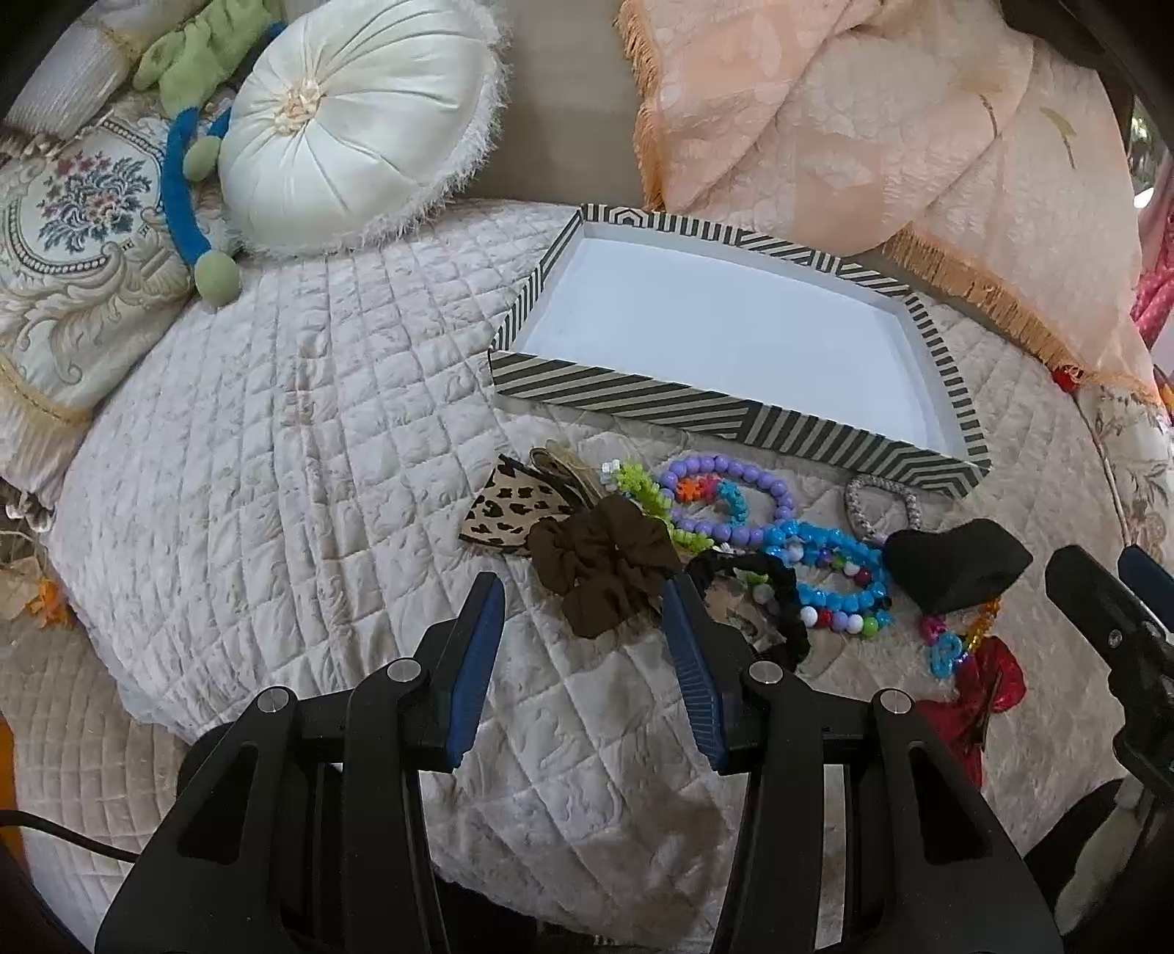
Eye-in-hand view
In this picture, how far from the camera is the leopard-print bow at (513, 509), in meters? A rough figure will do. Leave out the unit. 0.22
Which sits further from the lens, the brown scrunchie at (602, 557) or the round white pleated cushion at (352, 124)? round white pleated cushion
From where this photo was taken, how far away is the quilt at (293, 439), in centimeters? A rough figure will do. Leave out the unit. 25
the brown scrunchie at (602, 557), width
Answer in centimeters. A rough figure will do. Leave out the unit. 5
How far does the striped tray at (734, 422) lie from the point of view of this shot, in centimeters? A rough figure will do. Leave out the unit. 24
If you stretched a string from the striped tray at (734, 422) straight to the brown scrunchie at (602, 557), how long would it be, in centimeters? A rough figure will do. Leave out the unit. 12
